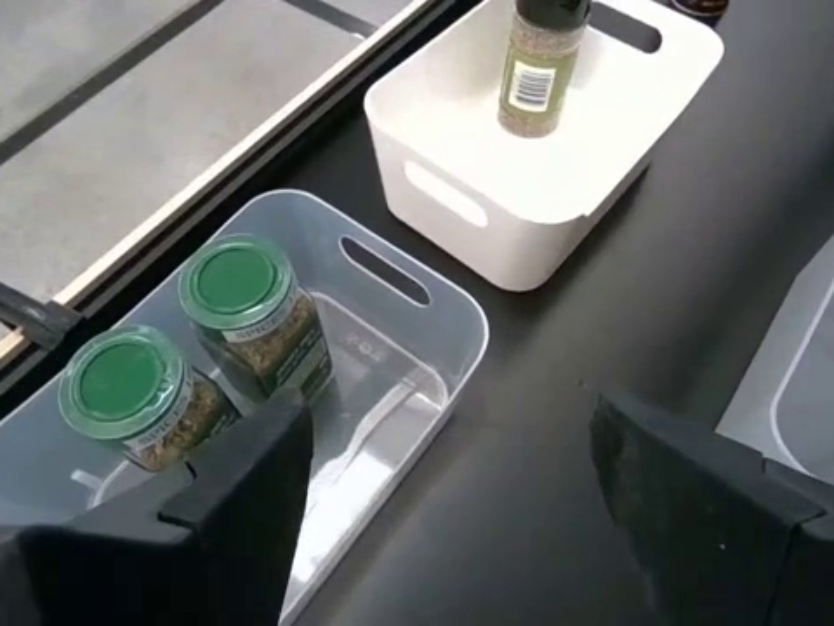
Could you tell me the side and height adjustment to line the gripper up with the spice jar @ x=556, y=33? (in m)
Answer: About 0.084 m right and 0.101 m up.
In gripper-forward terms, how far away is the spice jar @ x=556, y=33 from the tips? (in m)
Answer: Approx. 0.276 m.
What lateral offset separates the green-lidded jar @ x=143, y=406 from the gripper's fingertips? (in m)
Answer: Approximately 0.101 m left.
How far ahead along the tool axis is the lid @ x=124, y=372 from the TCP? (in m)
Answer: About 0.089 m.
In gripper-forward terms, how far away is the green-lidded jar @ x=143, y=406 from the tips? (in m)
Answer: 0.080 m along the approach axis.
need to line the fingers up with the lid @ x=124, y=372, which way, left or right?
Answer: left
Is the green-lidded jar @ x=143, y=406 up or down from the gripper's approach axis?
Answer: Move down.
